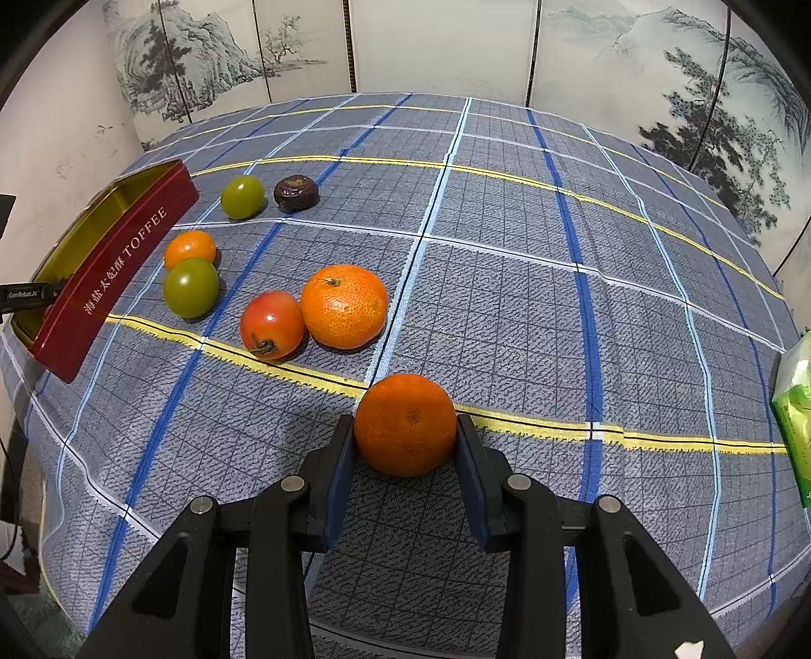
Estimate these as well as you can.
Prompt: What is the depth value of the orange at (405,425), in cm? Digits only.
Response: 10.1

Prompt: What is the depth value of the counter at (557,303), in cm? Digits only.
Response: 16.1

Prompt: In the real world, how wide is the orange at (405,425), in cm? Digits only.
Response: 3.6

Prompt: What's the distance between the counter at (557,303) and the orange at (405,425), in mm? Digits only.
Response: 117

